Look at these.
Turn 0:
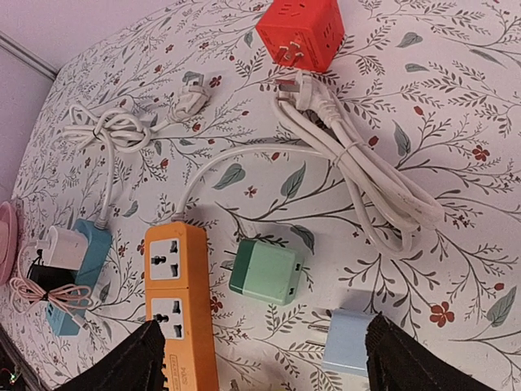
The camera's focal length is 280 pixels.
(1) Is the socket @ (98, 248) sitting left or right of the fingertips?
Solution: left
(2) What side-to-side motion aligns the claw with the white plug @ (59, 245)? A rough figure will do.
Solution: left by 0.21 m
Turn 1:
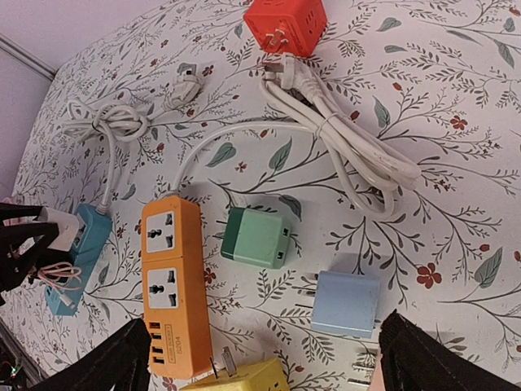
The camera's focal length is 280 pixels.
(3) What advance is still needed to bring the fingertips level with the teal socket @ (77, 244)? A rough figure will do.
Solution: 0.16 m
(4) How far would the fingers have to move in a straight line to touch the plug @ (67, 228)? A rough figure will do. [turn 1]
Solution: 0.27 m
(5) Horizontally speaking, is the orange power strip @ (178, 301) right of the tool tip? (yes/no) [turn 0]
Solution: no
